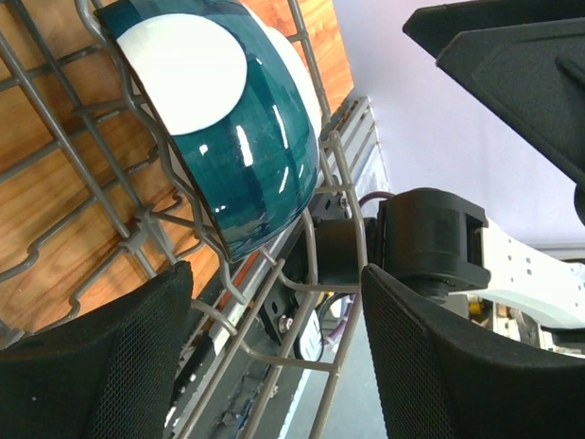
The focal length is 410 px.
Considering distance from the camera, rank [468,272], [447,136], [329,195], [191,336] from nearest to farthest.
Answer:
1. [191,336]
2. [468,272]
3. [329,195]
4. [447,136]

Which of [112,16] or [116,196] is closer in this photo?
[112,16]

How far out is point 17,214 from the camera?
0.526 feet

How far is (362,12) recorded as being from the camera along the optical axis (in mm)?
542

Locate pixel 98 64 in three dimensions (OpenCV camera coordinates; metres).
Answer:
(-0.096, -0.077, 0.198)

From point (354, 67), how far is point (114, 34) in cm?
51.3

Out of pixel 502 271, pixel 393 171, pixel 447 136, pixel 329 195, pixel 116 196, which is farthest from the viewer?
pixel 393 171

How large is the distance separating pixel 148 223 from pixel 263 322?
0.140 m

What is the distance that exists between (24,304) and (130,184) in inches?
2.96

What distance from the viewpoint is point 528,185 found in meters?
0.615

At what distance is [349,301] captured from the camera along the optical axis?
459 millimetres

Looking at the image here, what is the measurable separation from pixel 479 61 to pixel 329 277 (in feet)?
0.816

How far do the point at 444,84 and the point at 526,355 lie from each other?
564 mm

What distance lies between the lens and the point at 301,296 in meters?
0.360

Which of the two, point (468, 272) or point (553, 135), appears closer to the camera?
point (553, 135)

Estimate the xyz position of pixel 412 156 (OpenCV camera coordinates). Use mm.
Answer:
(187, -98, 646)

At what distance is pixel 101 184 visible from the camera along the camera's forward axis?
19.9 centimetres

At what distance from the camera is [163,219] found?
0.710 ft

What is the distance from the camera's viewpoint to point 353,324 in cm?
24.4

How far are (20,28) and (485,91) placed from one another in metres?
0.185

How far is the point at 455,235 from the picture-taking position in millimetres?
309

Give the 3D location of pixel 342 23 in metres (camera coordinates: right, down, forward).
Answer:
(0.068, -0.267, 0.556)

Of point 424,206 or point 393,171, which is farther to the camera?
point 393,171
